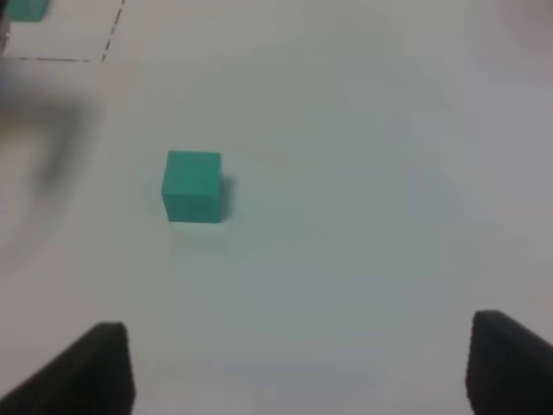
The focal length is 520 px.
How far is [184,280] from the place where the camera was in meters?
0.38

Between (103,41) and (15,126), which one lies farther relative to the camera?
(103,41)

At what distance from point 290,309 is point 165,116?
213mm

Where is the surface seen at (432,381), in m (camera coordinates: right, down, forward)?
(0.099, 0.112, 0.342)

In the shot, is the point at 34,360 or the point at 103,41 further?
the point at 103,41

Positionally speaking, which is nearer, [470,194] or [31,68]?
[470,194]

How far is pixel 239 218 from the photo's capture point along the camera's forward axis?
1.341 feet

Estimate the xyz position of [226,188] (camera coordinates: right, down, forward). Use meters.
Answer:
(-0.042, -0.016, 0.425)

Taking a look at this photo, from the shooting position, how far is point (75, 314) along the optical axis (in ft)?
1.17

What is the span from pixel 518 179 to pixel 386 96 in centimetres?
13.8

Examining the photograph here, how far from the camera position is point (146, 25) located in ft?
1.77

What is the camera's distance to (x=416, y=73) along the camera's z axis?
517mm

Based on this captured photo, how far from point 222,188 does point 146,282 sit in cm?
9.8

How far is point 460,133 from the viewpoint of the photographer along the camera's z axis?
473 millimetres

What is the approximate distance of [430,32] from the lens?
55.7cm

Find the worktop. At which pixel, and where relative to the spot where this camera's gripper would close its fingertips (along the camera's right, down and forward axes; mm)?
[346, 173], offset (54, -59, 320)

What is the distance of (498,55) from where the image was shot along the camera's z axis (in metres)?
0.54

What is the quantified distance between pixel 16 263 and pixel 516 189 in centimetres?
39.0
